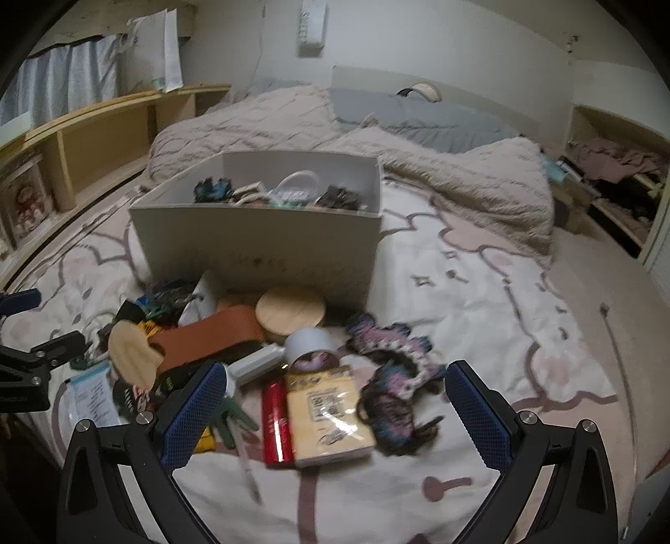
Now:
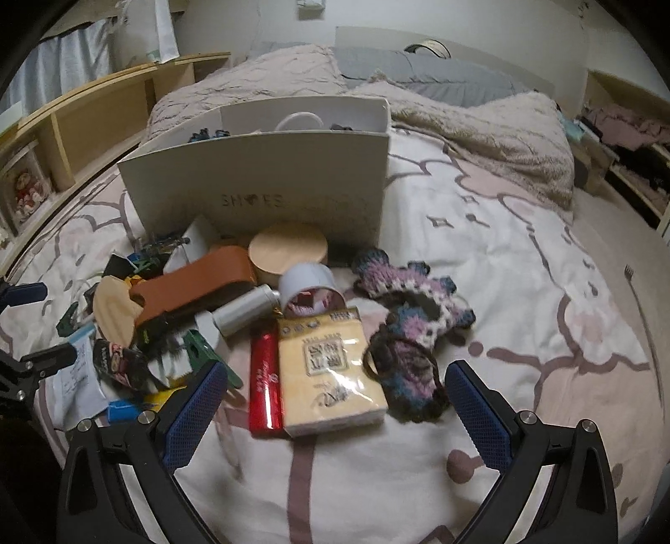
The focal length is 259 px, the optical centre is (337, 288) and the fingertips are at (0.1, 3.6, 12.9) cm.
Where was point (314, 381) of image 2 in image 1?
[317, 425]
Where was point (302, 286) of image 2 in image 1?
[305, 349]
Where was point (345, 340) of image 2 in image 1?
[341, 393]
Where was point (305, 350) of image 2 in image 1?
[309, 401]
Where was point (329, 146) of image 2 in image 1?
[327, 222]
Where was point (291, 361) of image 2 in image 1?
[298, 409]
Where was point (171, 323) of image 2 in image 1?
[190, 372]
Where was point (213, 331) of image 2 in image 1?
[230, 383]
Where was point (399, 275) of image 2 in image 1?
[384, 337]
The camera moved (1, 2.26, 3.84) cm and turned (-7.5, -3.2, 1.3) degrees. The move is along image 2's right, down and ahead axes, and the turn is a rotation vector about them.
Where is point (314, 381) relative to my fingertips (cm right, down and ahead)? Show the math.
In image 1: (317, 425)
Lens distortion: noticeable, but triangulation still works here
Without the rotation = (317, 425) rotated by (7.5, 3.2, -1.3) degrees = (335, 384)
Shift in x = 335 - 314 = 21 px
Pixels from centre = 335 - 337 = -2 px
Depth = (focal length * move right - pixels from centre * move ahead) / shift = (259 * 1 - (-2) * 3.84) / 21 = (259 - (-7.68)) / 21 = 266.68 / 21 = 12.7 cm
Right of the camera ≈ -1.2 cm
Down from the camera ≈ 4.8 cm
From the fingertips = (right, down, depth) - fingertips = (-1.2, 4.8, 12.7) - (0.1, 3.6, 12.9) = (-1.3, 1.2, -0.2) cm
Between the fingers? maybe
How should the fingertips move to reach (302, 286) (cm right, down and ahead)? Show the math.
In image 1: (305, 349)
Lens distortion: too large to triangulate
Estimated depth ≈ 16.0 cm
Right of the camera = (x - centre x) * depth / focal length = (302 - 337) * 16.0 / 259 = -2.2 cm
Down from the camera = (y - centre y) * depth / focal length = (286 - 288) * 16.0 / 259 = -0.1 cm
From the fingertips = (right, down, depth) - fingertips = (-2.2, -0.1, 16.0) - (0.1, 3.6, 12.9) = (-2.3, -3.7, 3.1) cm
Between the fingers? no
